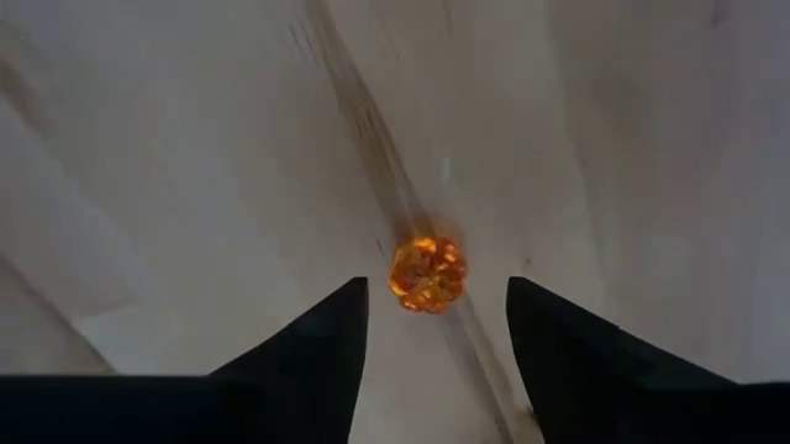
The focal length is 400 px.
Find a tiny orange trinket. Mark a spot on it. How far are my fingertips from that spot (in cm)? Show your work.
Where the fingertips would meet: pixel (437, 293), depth ≈ 10.9 cm
Tiny orange trinket: pixel (428, 264), depth ≈ 11.9 cm
Forward = object depth - fingertip depth = 11.9 - 10.9 = 1.0 cm
Right of the fingertips ≈ -0.2 cm
Down from the fingertips ≈ -0.7 cm
Straight-line distance = √(forward² + right² + down²) = √(1.0² + (-0.2)² + (-0.7)²) = 1.2 cm
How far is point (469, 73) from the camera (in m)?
0.10
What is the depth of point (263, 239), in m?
0.13
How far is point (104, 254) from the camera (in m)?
0.13
